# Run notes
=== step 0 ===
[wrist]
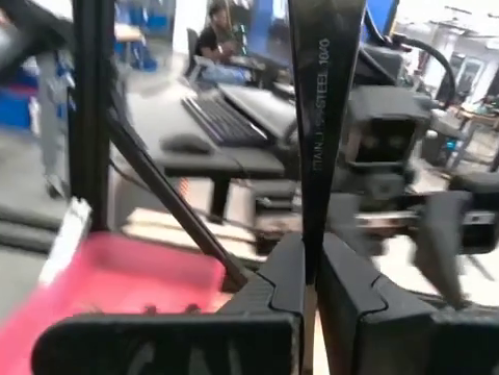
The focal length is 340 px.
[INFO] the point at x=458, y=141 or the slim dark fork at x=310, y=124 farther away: the point at x=458, y=141
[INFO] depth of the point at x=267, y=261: 8.2 centimetres
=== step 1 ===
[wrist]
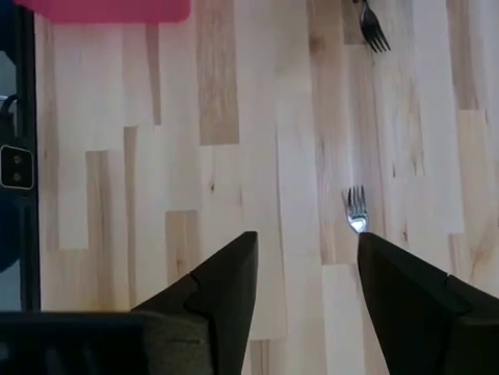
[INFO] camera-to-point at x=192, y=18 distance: 41.0 centimetres
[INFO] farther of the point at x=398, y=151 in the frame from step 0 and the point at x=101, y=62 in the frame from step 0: the point at x=101, y=62 in the frame from step 0
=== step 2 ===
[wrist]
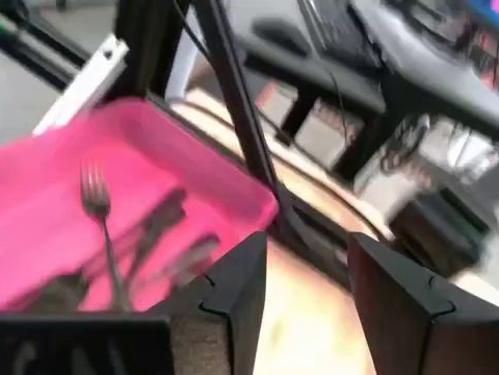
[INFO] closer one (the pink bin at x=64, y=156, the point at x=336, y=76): the pink bin at x=64, y=156
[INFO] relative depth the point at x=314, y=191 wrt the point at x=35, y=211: 16.8 centimetres
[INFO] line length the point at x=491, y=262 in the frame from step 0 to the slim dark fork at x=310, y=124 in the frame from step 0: 293.0 centimetres
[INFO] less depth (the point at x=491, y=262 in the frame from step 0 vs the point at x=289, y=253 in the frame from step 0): the point at x=289, y=253 in the frame from step 0
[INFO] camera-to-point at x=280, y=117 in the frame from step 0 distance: 102.3 centimetres
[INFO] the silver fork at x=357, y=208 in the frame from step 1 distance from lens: 39.0 centimetres
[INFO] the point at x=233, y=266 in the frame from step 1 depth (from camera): 7.8 centimetres
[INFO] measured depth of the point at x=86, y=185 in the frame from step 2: 32.3 centimetres
